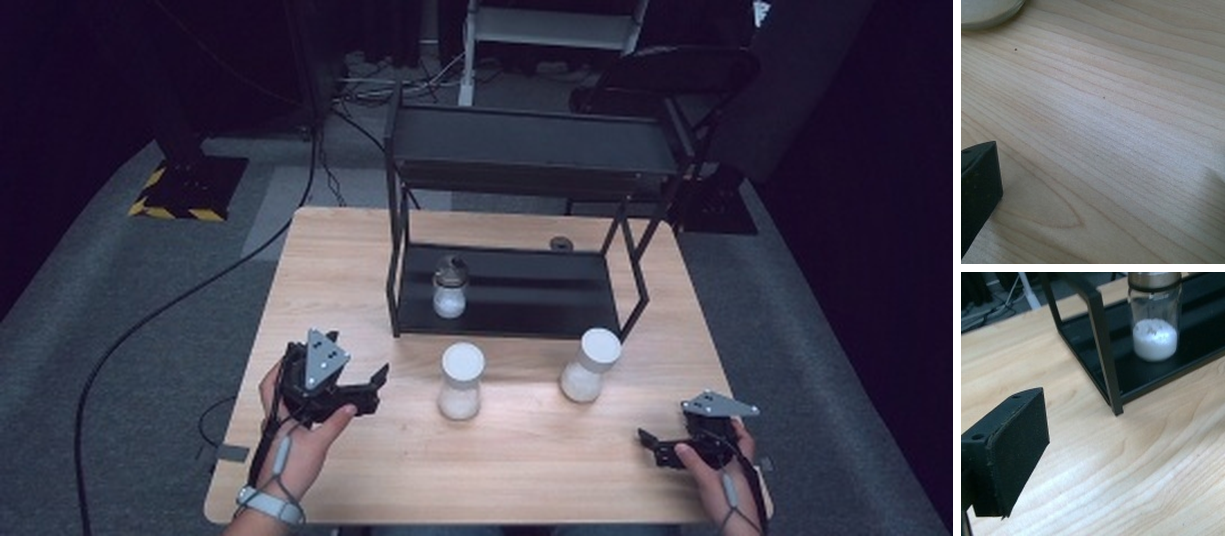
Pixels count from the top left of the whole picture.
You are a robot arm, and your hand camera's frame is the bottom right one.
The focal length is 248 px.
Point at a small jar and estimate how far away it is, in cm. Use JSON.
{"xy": [1154, 311], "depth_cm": 25.2}
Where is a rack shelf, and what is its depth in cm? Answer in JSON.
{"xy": [1205, 331], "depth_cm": 31.2}
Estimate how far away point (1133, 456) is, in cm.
21.9
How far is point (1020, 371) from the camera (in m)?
0.318
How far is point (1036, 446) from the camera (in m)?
0.091
